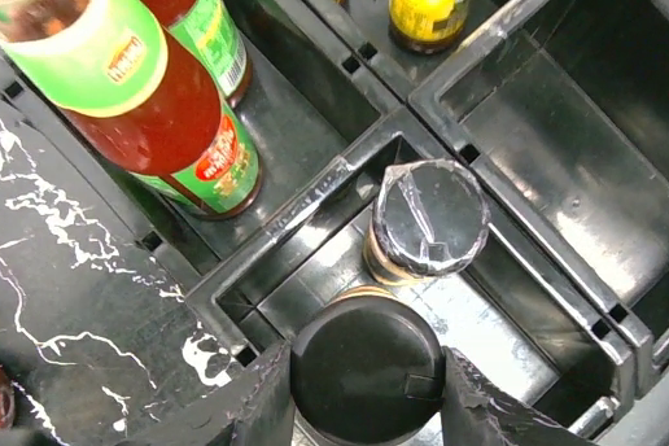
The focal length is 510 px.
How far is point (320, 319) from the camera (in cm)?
12.9
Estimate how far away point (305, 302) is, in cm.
27.7
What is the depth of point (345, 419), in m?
0.128
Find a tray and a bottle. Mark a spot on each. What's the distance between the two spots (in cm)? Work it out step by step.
Tray: at (594, 122), depth ≈ 28.8 cm
Bottle: at (136, 93), depth ≈ 15.4 cm
Difference in the image plane ≈ 20.1 cm
Depth difference = 28.8 - 15.4 = 13.4 cm
Distance = √(difference in the image plane² + depth difference²) = √(20.1² + 13.4²) = 24.2 cm
